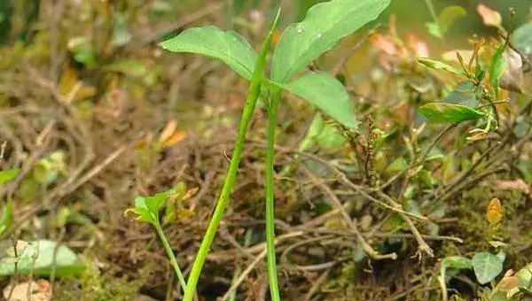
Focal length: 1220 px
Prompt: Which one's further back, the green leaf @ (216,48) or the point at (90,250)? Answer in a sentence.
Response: Of the green leaf @ (216,48) and the point at (90,250), the more distant from the viewpoint is the point at (90,250).

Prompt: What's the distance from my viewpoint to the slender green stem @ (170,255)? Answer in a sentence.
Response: The picture puts the slender green stem @ (170,255) at a depth of 644 mm.

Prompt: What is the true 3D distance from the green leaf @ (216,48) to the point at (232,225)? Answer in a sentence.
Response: In the real scene, the green leaf @ (216,48) and the point at (232,225) are separated by 181 mm, point to point.

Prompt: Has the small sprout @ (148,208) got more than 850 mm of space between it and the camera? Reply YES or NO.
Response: NO

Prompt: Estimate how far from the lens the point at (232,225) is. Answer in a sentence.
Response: From the lens, the point at (232,225) is about 742 mm away.

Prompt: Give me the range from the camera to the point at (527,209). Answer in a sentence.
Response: The picture puts the point at (527,209) at a depth of 715 mm.

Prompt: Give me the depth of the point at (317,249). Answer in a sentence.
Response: The estimated depth of the point at (317,249) from the camera is 739 mm.

